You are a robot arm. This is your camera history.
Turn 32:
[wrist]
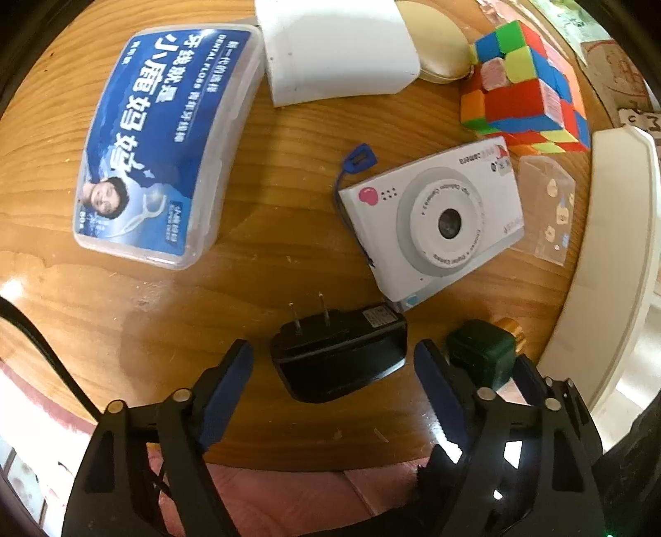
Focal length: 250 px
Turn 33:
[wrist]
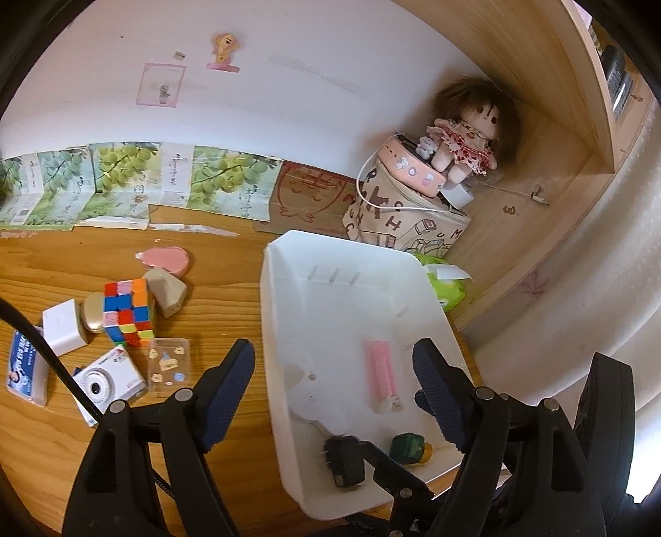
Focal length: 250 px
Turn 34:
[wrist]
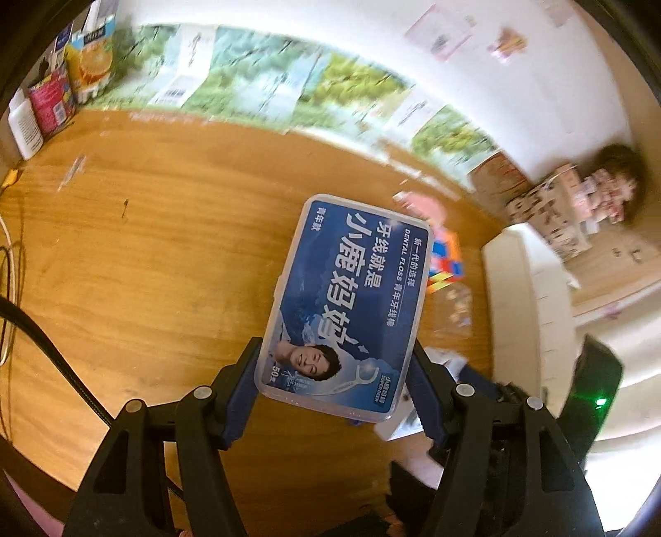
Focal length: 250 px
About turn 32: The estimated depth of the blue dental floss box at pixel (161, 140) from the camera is 56 mm.
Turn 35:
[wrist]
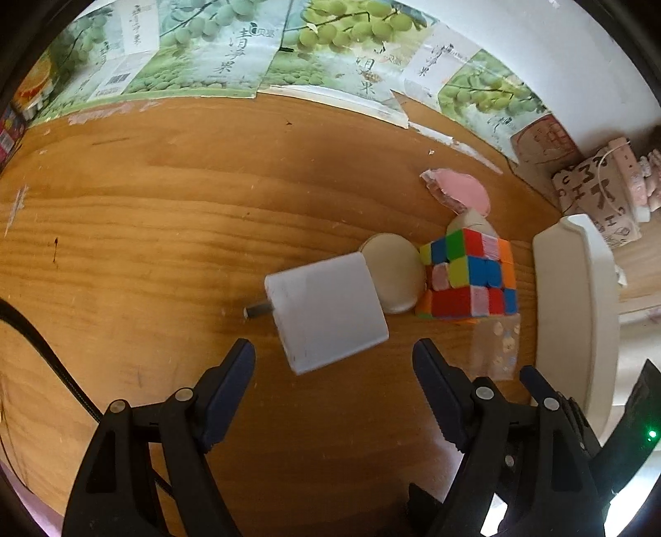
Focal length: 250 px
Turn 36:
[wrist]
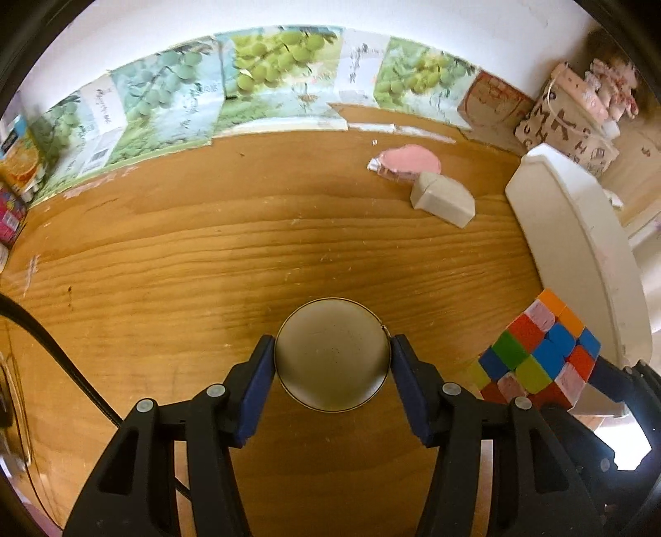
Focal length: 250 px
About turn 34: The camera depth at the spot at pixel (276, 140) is 275 mm.
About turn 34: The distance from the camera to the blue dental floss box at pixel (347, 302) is 100 mm.
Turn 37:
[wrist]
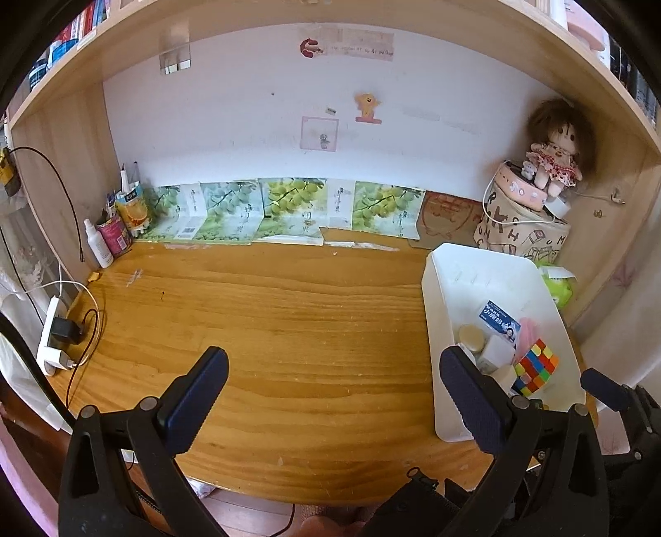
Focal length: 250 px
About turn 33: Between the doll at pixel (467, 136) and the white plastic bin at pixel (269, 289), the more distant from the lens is the doll.
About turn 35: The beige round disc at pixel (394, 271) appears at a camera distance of 159 mm.
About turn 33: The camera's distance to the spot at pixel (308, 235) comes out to 323 mm.
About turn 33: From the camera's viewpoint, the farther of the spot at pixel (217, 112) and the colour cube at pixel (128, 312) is the spot at pixel (217, 112).
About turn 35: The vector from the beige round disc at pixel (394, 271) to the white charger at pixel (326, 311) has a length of 57 mm.
